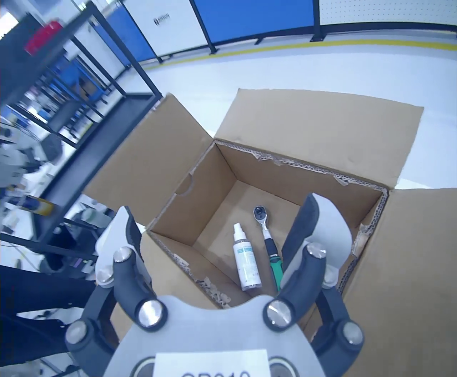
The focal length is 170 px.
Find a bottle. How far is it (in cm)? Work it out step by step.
Position in the image: (248, 271)
Opposite edges: (237, 223), (252, 288)
Size in the image = sqrt((252 - 237)**2 + (288 - 223)**2) = 67 px
Actual size ~ 12.9 cm
Distance from the camera = focal length * actual size / size in the image = 170 * 12.9 / 67 = 32.7 cm
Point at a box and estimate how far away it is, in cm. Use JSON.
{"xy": [280, 147], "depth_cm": 28.1}
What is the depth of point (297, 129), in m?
0.277
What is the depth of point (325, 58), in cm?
151.6
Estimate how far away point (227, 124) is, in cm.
35.6
